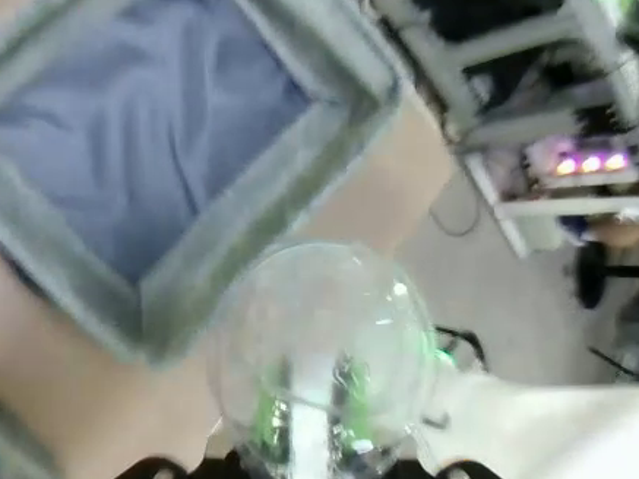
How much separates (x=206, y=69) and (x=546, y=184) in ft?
6.556

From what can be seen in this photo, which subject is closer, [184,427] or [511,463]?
[184,427]

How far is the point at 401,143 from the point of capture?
511mm

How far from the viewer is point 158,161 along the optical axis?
0.372 meters

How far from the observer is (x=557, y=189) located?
204.4 cm

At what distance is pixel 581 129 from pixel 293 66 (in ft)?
4.127

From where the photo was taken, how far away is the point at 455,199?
1796 millimetres

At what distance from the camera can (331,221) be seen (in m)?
0.465

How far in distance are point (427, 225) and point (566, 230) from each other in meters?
0.722

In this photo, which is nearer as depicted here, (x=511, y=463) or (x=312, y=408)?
(x=312, y=408)

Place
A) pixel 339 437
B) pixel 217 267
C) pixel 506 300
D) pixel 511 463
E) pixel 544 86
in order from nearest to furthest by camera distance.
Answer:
pixel 339 437, pixel 217 267, pixel 511 463, pixel 544 86, pixel 506 300

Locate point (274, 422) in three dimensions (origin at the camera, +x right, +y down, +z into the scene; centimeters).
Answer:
(-0.8, 3.4, 9.4)

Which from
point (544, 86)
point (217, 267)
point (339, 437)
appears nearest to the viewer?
point (339, 437)

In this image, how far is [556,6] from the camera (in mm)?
1206

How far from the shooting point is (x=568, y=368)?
2.201 meters

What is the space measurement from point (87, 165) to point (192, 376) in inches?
6.97

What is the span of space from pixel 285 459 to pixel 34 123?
0.320 meters

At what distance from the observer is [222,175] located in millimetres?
400

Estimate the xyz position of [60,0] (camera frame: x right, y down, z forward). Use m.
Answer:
(-0.162, -0.156, 0.289)

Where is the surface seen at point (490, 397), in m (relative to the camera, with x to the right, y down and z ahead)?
(0.167, 0.150, 0.479)

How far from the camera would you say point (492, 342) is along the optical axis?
1869mm

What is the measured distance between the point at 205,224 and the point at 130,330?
10.2 centimetres

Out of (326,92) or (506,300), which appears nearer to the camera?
(326,92)
